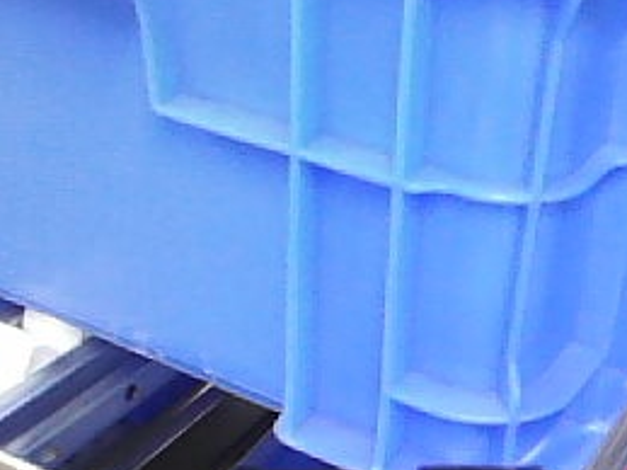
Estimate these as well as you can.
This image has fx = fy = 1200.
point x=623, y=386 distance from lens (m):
0.316
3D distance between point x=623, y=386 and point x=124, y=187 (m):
0.141
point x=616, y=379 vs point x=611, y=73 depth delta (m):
0.055
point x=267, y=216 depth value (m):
0.287
